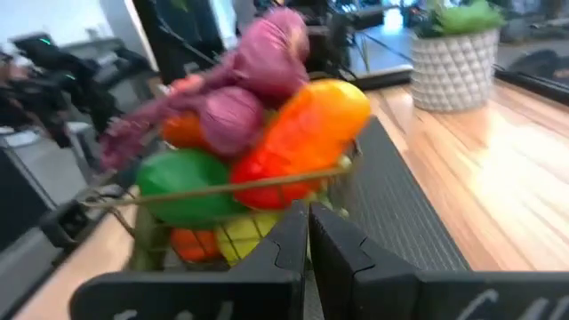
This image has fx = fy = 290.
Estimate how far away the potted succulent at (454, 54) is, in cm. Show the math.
Physical span: about 12.9 cm
Opposite edges: (413, 47), (493, 62)
Apparent span = sqrt((493 - 413)^2 + (62 - 47)^2) = 81 px
Depth = focal length * physical span / apparent span = 290 * 12.9 / 81 = 46.2 cm
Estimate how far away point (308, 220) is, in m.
0.088
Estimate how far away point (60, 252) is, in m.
0.379
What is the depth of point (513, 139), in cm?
39.1
